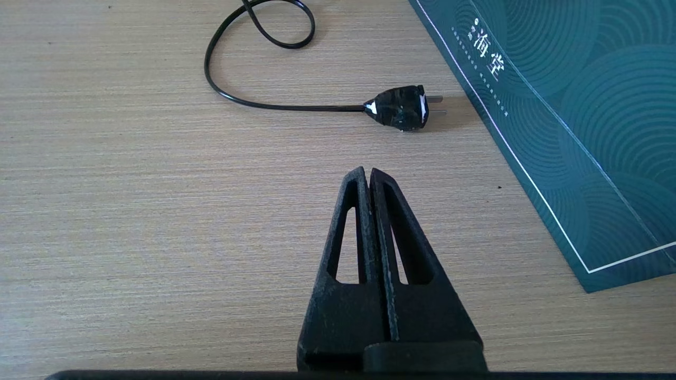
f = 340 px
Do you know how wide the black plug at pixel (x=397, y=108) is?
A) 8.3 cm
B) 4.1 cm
B
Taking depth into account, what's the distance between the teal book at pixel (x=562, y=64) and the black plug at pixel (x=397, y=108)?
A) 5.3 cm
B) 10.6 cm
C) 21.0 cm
B
